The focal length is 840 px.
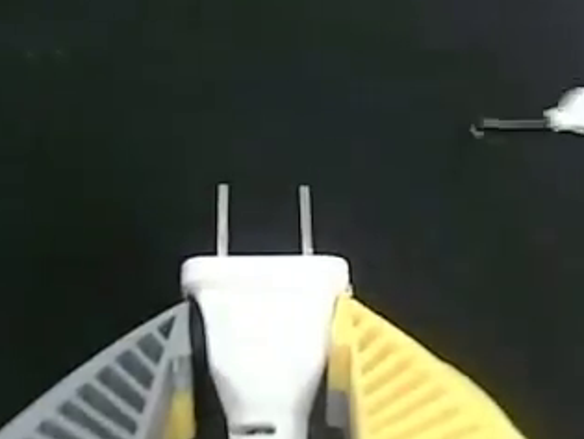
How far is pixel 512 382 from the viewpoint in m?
0.372

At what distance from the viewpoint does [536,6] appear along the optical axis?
0.495m

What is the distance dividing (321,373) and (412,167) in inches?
10.16

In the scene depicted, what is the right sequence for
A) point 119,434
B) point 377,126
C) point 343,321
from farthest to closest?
point 377,126 → point 343,321 → point 119,434

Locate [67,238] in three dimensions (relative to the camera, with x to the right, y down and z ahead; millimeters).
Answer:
(-70, 6, 262)

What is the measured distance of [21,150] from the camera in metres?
0.263

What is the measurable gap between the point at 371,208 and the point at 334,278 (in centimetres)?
21.9

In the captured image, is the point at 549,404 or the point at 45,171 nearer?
the point at 45,171

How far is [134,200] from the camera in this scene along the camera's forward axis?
0.926ft

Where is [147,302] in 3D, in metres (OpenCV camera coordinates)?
(-0.047, 0.027, 0.272)

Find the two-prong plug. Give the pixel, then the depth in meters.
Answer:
(258, 375), 0.129 meters

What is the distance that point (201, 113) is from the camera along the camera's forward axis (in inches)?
12.32

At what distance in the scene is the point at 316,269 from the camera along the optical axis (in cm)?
13.6

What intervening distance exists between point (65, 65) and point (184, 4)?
0.064m

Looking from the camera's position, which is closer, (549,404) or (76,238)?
(76,238)

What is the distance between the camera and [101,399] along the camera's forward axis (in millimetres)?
107

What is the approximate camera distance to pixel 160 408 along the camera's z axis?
10.9 cm

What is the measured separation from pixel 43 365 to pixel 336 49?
20.0 cm
